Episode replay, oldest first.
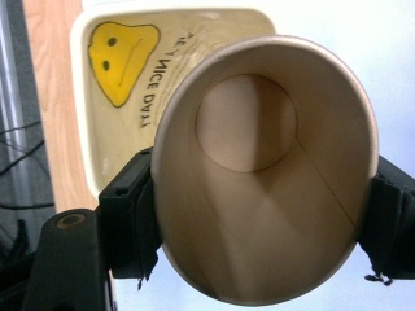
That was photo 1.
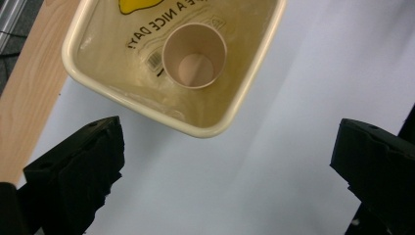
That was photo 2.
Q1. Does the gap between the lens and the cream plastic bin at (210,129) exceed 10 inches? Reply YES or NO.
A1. NO

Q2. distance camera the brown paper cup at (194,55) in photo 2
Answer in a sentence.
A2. That's 12.5 inches.

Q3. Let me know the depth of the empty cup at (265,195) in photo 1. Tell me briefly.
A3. Around 4.9 inches.

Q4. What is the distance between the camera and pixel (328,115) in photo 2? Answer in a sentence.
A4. It's 12.9 inches away.

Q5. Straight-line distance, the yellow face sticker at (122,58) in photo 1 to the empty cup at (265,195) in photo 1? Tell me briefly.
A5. Somewhere around 7.9 inches.

